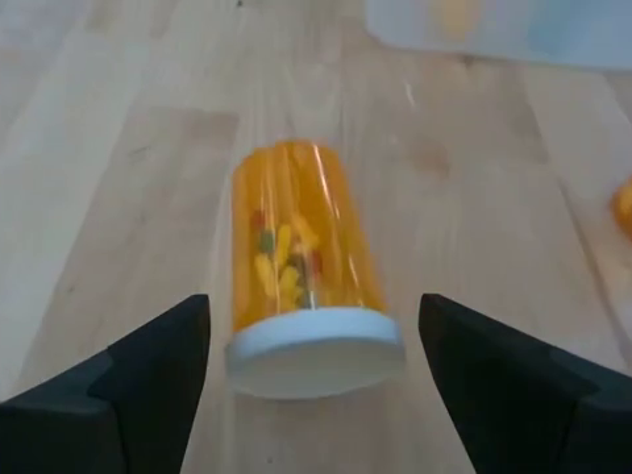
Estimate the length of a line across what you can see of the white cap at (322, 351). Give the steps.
Actual span ≈ 3.9 cm
Endpoints: (226, 365), (401, 340)
Span in the image = sqrt((401 - 226)^2 + (365 - 340)^2) = 177 px
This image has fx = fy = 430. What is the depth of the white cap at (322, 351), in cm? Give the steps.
Depth = focal length * actual span / span in the image = 430 * 3.9 / 177 = 9.5 cm
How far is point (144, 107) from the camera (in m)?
0.189
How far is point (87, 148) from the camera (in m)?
0.174
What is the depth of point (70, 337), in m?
0.130
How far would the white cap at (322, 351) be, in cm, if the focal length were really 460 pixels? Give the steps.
Depth = focal length * actual span / span in the image = 460 * 3.9 / 177 = 10.1 cm
